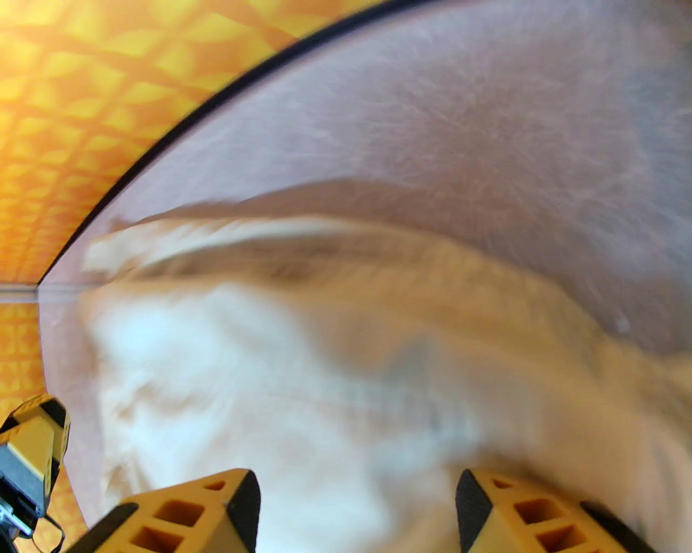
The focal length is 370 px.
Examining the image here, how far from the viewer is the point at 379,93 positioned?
0.14m

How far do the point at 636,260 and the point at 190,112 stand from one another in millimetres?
282

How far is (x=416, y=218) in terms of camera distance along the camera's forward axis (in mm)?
138

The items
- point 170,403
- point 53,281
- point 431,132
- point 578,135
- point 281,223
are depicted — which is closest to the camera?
point 578,135

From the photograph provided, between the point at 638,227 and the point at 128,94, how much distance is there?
0.959ft

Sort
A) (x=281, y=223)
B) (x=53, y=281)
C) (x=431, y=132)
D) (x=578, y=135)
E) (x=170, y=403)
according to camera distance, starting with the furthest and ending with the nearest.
(x=53, y=281), (x=170, y=403), (x=281, y=223), (x=431, y=132), (x=578, y=135)

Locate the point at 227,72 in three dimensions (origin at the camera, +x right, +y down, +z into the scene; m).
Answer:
(-0.077, -0.144, 0.192)

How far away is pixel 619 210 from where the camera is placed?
0.10 meters

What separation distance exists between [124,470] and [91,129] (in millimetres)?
304

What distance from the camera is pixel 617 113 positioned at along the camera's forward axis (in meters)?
0.09

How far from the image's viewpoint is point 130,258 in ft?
0.82

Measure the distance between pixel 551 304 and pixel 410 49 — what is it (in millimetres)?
127

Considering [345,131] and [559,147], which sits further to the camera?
[345,131]

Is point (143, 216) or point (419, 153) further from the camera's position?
point (143, 216)

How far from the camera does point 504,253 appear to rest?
0.12 meters

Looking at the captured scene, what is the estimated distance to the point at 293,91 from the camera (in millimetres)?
171

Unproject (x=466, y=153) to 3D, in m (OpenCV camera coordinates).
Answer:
(0.046, -0.054, 0.127)

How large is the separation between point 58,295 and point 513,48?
56.9cm

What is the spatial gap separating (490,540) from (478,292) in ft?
0.26

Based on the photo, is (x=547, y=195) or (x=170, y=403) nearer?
(x=547, y=195)

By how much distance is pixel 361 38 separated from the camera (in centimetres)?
15.0

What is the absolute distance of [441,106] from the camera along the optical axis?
0.431ft

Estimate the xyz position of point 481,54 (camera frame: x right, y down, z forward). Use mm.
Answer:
(58, -103, 121)
